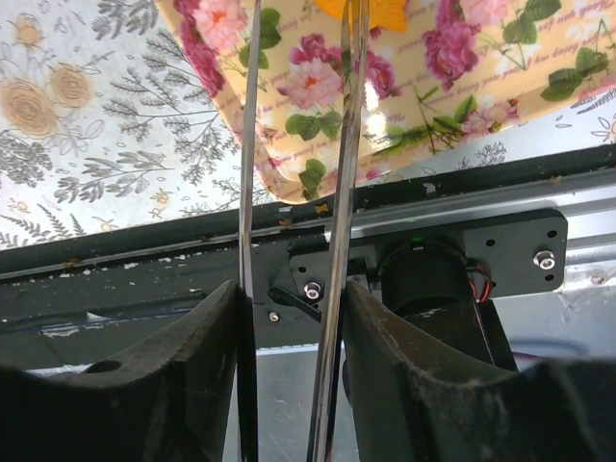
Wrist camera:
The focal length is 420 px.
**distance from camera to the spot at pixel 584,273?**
12.5 in.

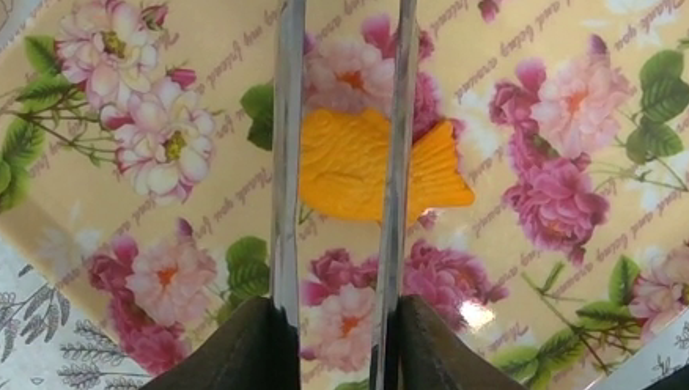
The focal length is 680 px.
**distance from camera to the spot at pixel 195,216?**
9.1 in.

